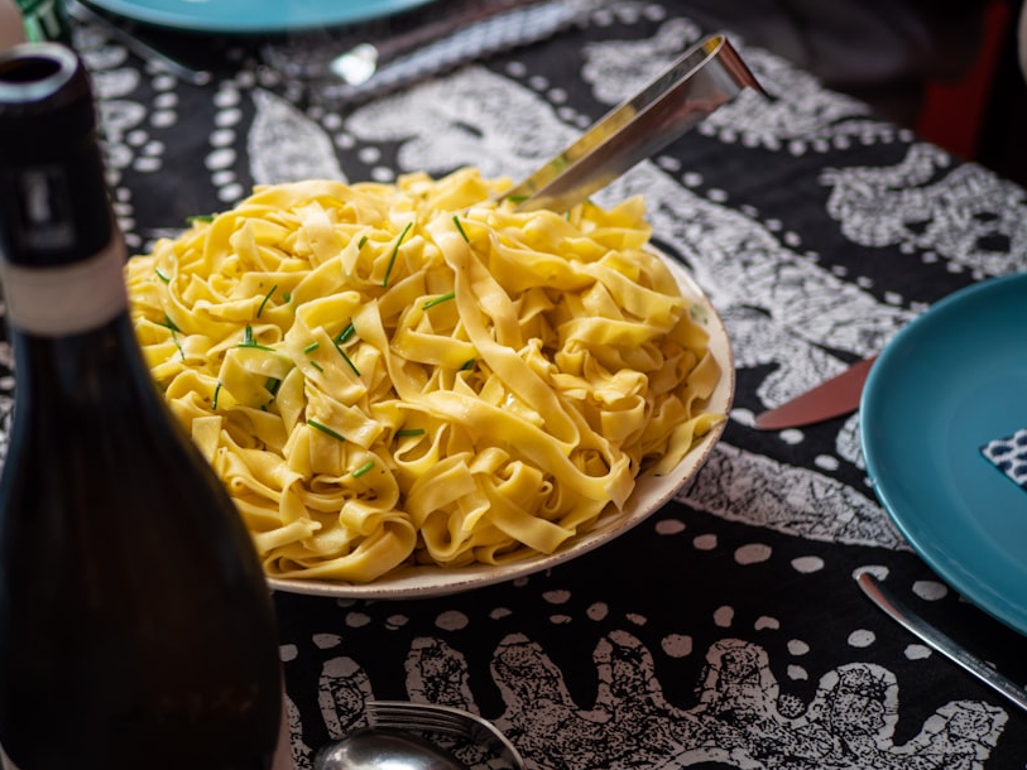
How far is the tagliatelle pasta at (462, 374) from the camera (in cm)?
70.0
